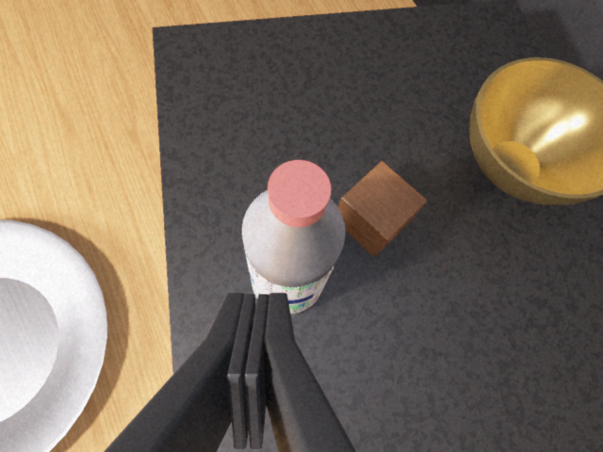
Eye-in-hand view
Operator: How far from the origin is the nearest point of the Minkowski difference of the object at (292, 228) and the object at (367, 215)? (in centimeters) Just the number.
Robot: 4.1
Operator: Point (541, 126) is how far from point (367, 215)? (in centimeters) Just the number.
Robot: 22.1
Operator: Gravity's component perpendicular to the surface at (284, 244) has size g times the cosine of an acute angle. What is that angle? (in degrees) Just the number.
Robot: 65
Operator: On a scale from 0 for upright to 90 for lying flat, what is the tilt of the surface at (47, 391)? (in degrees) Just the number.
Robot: 69
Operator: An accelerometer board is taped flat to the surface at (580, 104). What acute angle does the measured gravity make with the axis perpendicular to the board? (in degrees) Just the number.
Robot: 68
